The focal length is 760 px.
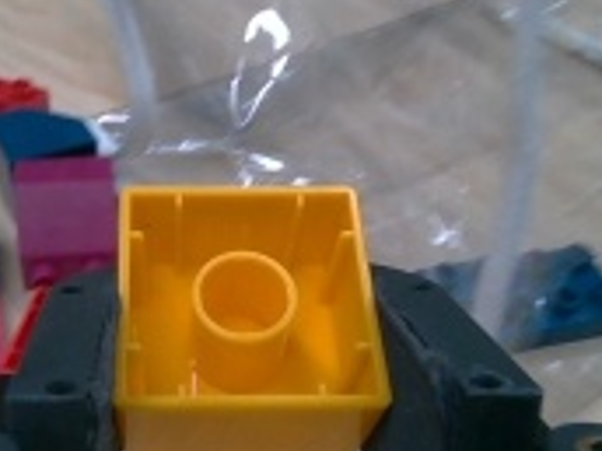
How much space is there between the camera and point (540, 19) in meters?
0.14

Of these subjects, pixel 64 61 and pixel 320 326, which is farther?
pixel 64 61

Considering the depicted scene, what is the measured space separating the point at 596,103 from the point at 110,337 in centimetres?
32.8

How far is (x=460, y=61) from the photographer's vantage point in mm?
380

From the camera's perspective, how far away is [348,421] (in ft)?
0.30

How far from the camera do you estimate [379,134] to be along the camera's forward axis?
327 mm

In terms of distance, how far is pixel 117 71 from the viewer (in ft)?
1.12

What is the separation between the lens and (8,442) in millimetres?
66

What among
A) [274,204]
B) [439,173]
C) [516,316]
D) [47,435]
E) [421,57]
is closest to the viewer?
[47,435]

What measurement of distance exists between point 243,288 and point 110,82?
0.818 feet

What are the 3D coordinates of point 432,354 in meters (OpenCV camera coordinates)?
(0.013, 0.014, 0.082)

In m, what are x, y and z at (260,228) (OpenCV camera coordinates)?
(-0.006, 0.001, 0.115)

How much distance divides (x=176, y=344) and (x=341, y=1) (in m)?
0.34

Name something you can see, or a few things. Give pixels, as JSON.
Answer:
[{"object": "orange plastic building brick", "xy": [246, 319]}]

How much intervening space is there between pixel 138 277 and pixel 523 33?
85 mm

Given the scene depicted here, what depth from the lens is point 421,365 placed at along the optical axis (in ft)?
0.27

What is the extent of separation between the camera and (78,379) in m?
0.07

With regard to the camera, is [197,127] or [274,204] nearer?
[274,204]
